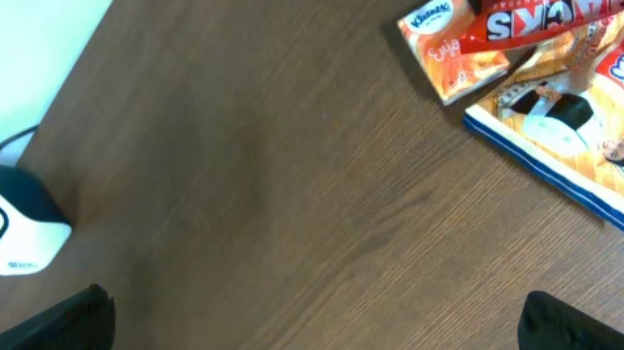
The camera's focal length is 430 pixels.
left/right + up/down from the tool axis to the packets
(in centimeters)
right by 17.8 / up by 2.4
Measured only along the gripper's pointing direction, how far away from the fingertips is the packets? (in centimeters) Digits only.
22.1
